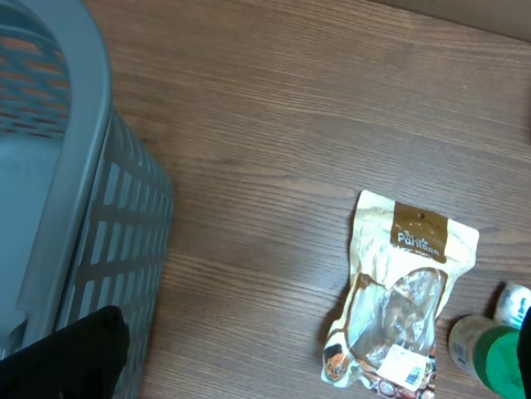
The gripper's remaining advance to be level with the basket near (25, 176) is 12.0 inches.
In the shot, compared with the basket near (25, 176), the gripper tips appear lower.
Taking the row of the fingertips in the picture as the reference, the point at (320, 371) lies below it.
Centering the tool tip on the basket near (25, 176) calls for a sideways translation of 12.5 inches to the left.
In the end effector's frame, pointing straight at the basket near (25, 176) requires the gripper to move down.
